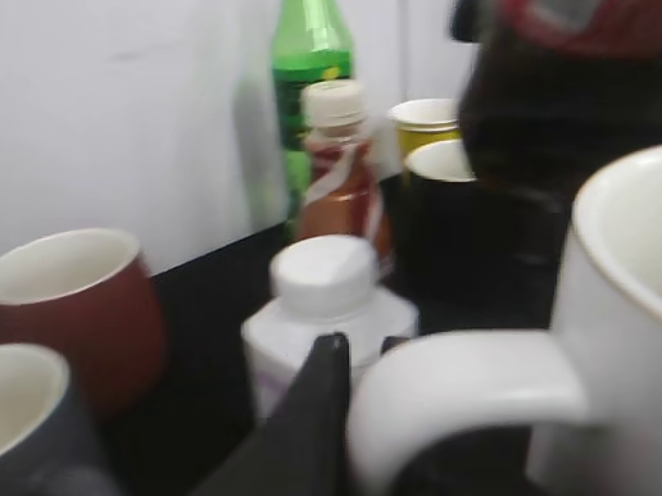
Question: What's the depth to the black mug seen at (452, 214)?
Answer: approximately 396 millimetres

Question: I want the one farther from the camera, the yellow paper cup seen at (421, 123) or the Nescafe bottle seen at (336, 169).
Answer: the yellow paper cup

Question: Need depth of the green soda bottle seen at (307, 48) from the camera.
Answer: approximately 423 millimetres

